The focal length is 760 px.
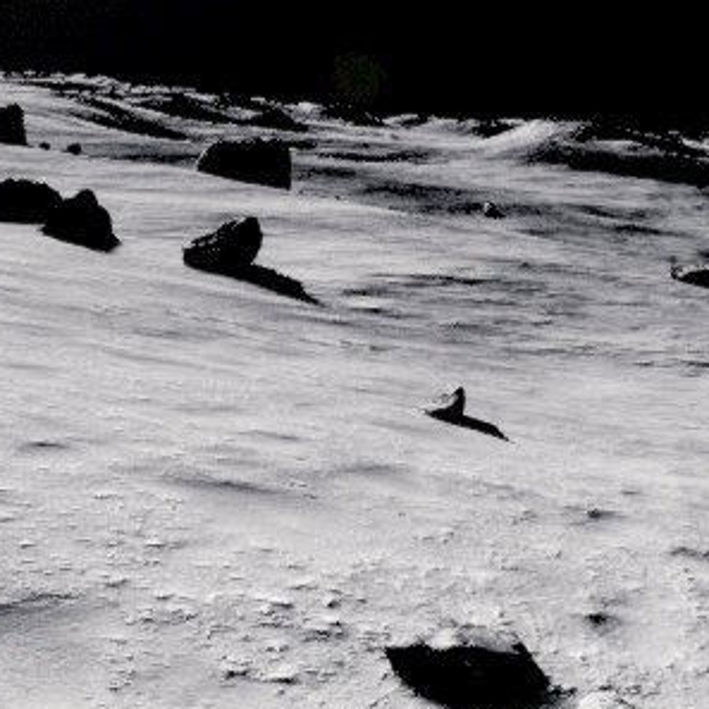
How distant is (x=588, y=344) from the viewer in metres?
23.4

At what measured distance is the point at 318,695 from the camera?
342 centimetres

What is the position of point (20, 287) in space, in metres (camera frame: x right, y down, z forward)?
(-6.60, -1.53, 16.66)

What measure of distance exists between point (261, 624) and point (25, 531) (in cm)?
147

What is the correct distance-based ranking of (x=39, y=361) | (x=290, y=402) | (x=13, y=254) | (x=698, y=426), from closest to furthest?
(x=39, y=361) → (x=290, y=402) → (x=698, y=426) → (x=13, y=254)

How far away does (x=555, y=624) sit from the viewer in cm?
459

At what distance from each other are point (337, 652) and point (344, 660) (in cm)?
7

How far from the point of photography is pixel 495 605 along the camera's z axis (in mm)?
4762

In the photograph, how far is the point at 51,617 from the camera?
3.69 m

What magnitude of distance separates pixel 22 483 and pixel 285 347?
10.9m

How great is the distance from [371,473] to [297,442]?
980 millimetres

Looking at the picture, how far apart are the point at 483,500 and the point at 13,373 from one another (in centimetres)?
493

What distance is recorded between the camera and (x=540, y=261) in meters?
43.4

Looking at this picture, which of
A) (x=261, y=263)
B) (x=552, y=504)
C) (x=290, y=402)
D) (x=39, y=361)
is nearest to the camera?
(x=552, y=504)

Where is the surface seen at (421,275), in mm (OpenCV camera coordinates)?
(3092, -3603, 33707)

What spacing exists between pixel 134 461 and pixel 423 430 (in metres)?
4.53

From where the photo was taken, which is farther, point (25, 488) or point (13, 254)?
point (13, 254)

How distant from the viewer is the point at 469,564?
214 inches

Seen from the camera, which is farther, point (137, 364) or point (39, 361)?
point (137, 364)

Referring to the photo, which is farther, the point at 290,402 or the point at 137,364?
the point at 137,364

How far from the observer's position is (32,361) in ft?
31.0

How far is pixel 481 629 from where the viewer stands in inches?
158

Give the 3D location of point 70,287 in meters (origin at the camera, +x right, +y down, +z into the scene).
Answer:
(-6.16, -1.66, 18.14)
